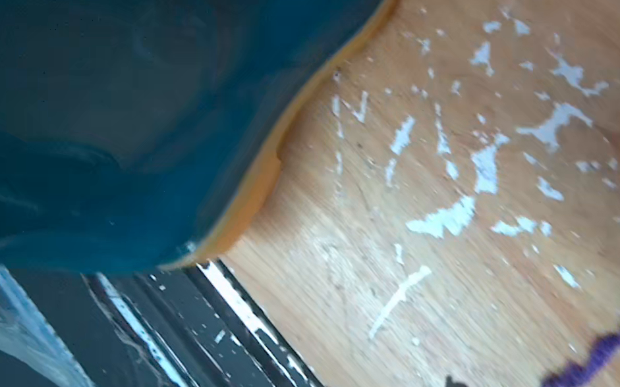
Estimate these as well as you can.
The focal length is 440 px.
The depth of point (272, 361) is 27.9 cm.
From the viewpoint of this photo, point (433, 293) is 23.7 cm away.
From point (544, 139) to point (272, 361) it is 19.6 cm.
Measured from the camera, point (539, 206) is 21.2 cm away.
